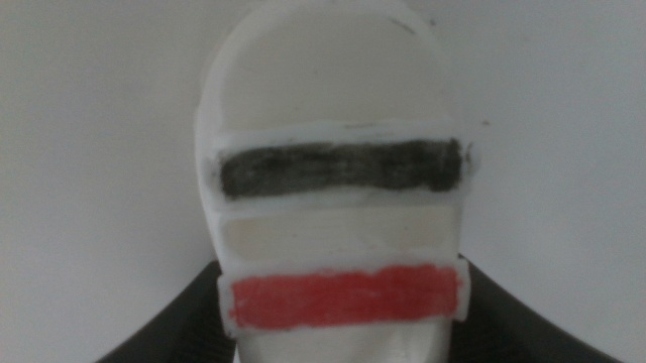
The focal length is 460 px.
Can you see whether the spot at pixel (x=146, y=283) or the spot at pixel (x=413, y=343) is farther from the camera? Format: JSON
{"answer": "spot at pixel (x=146, y=283)"}
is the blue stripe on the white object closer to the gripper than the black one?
The stripe nearer the gripper is red, not blue.
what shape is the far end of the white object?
rounded
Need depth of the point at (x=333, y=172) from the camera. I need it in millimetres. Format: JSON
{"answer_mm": 80}
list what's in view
white object with two coloured bands, dark gripper fingers, pale surface
